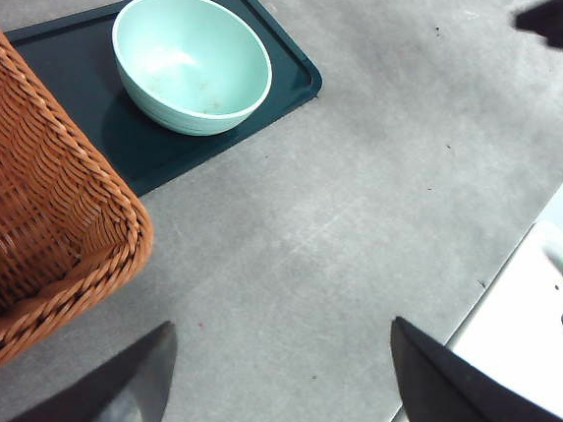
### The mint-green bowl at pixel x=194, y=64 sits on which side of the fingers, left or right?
Left

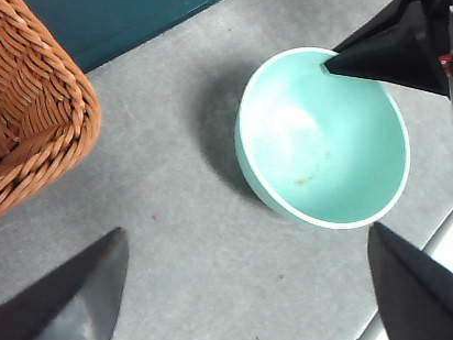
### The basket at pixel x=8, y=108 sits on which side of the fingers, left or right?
Left

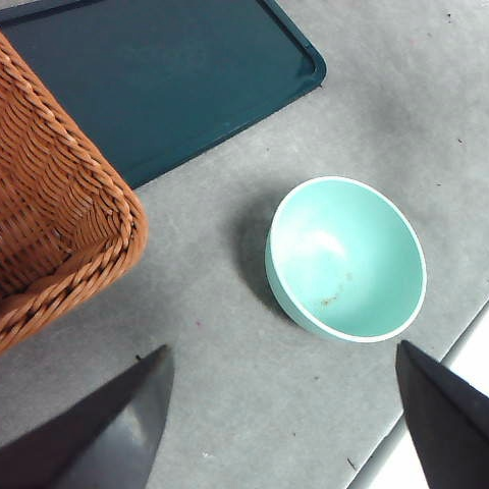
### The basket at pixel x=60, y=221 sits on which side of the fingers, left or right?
Left

